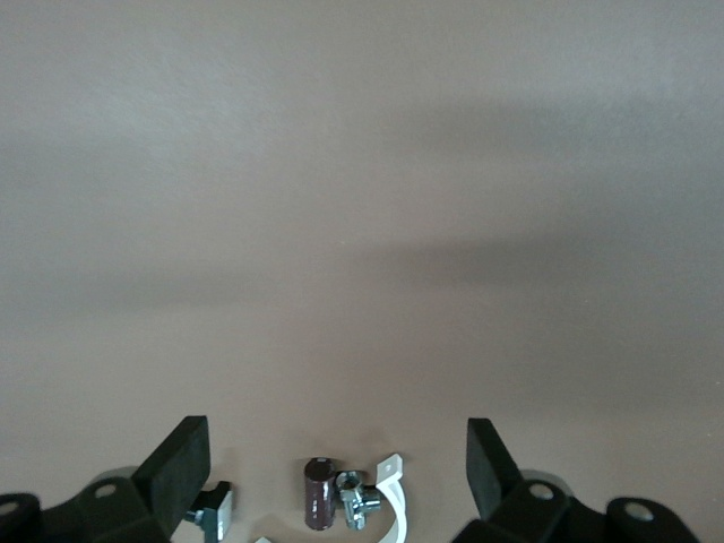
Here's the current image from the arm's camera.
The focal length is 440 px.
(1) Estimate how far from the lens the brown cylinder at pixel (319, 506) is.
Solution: 0.397 metres
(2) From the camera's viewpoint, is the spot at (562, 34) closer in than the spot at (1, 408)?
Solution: yes
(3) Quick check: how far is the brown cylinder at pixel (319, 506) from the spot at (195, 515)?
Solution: 0.117 metres
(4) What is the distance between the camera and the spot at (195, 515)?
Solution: 0.403 metres
